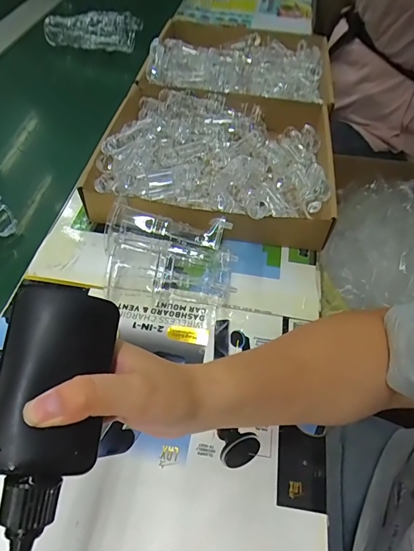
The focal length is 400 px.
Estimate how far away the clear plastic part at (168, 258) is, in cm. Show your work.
Edges: (106, 242), (231, 263)
Real size: about 14.3 cm
Apparent size = sqrt((231 - 106)^2 + (263 - 242)^2) = 127 px
Depth = focal length * real size / apparent size = 400 * 14.3 / 127 = 45.0 cm
